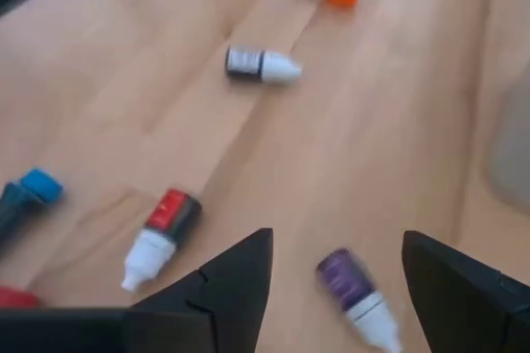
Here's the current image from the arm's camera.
teleop check: sideways distance from claw to the white cap located at <281, 71>, in cm? Format: JSON Count left as positive.
Answer:
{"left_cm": 3.1}
To point directly at the small purple-labelled vial located at <344, 277>, which way does the arm need to shift in the wrist camera view, upward or downward? Format: JSON
Answer:
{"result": "down"}
In the camera on the hand, the white cap located at <281, 71> is how much up or down from the gripper center line, in cm? Format: JSON Positive means up.
Answer:
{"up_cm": 4.7}
